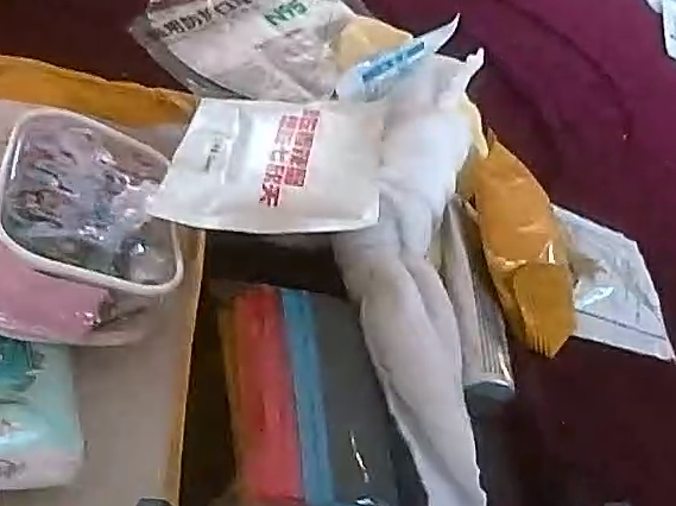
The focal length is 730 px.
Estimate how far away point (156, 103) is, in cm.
28.8
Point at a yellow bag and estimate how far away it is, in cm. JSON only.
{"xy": [522, 244], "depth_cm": 26.9}
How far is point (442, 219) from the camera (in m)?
0.298
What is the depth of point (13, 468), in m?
0.176
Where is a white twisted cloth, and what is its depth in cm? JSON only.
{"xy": [415, 283], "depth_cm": 26.5}
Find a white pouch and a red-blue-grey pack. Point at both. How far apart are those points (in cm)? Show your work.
White pouch: at (269, 165), depth ≈ 25.5 cm
Red-blue-grey pack: at (308, 438), depth ≈ 23.1 cm
Offset in the image plane ≈ 9.5 cm
Depth offset = 25.5 - 23.1 = 2.4 cm
Total distance = √(offset in the image plane² + depth offset²) = √(9.5² + 2.4²) = 9.8 cm
